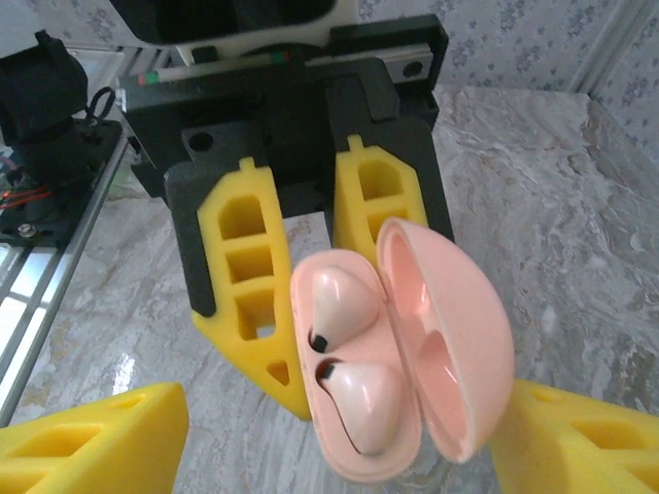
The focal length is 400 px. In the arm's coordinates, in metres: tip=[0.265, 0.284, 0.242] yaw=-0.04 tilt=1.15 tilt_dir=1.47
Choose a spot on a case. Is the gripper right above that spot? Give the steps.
Case: at (355, 355)
Spot straight below the gripper: (335, 399)
Error right in the picture ≈ 0.002 m
Error up in the picture ≈ 0.002 m
Picture right, in the arm's axes = (cos(yaw), sin(yaw)) = (cos(-0.04), sin(-0.04)) = (0.999, -0.040)
Picture up, in the arm's axes = (-sin(yaw), cos(yaw)) = (0.040, 0.999)
Move = error right × picture right + error up × picture up = 0.002 × (0.999, -0.040) + 0.002 × (0.040, 0.999) = (0.002, 0.002) m
New position = tip + move = (0.265, 0.284) + (0.002, 0.002) = (0.267, 0.286) m
Distance to move = √(0.002² + 0.002²) = 0.003 m
Lined up (within 0.02 m)? 0.003 < 0.02, so yes
